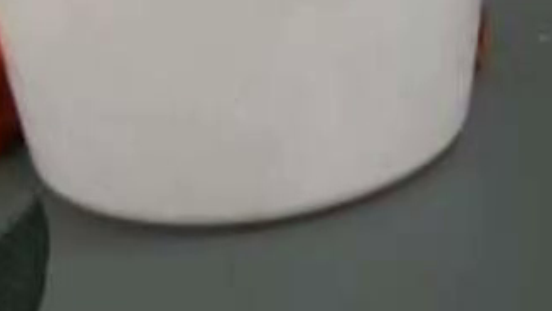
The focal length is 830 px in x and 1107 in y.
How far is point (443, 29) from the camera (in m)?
0.29
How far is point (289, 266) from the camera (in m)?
0.26
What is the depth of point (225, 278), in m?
0.26
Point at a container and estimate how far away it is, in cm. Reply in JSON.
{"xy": [240, 12], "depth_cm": 25.1}
